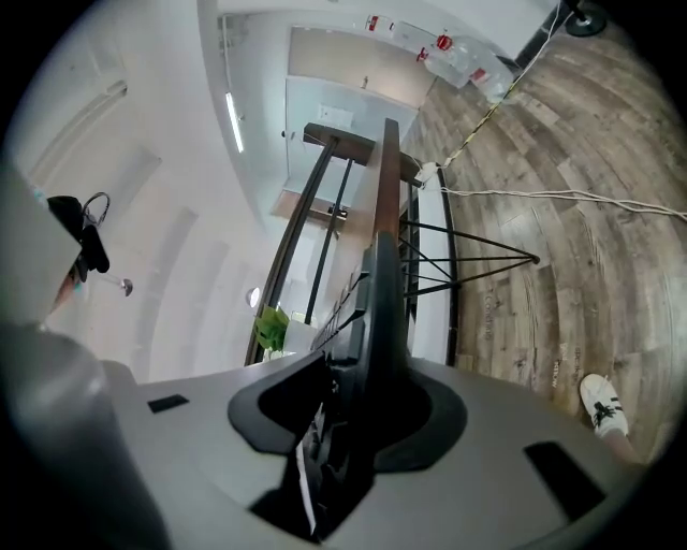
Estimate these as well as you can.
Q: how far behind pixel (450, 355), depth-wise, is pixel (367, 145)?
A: 18.8in
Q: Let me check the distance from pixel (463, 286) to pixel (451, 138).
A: 54.0in
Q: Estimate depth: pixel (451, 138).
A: 42.5in
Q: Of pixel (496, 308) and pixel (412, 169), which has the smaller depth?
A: pixel (496, 308)
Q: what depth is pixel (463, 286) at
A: 31.5in
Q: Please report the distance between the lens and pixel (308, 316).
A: 30.0in
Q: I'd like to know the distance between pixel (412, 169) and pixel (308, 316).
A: 57.8in
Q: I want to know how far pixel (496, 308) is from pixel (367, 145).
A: 59.1in
